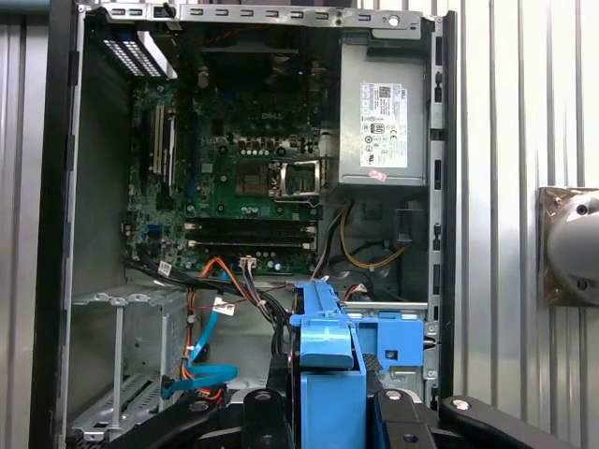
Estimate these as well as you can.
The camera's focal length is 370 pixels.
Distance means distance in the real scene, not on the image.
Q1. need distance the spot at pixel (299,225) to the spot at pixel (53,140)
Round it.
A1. about 27 centimetres

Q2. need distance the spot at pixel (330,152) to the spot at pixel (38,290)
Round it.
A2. about 33 centimetres

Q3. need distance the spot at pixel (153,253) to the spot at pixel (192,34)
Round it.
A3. about 26 centimetres

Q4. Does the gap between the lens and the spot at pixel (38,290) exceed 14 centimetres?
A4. yes

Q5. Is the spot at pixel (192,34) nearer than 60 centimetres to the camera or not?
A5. yes

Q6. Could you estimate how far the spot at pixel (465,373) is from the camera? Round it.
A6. about 49 centimetres

